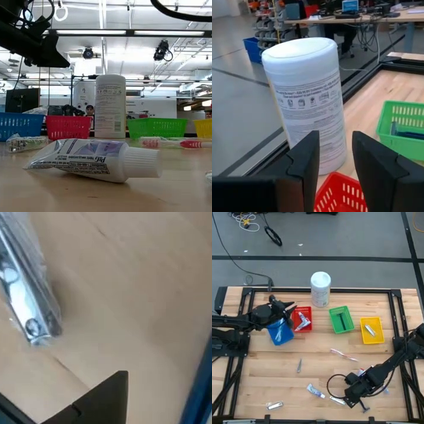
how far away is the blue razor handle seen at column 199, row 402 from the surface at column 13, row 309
Approximately 92 mm.
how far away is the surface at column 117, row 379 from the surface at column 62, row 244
Approximately 59 mm.
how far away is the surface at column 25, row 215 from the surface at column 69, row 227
Approximately 19 mm.
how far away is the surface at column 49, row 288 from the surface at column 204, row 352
Approximately 72 mm.
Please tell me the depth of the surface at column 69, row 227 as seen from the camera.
Somewhere near 113 mm.
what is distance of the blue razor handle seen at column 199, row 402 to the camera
Looks like 118 mm.
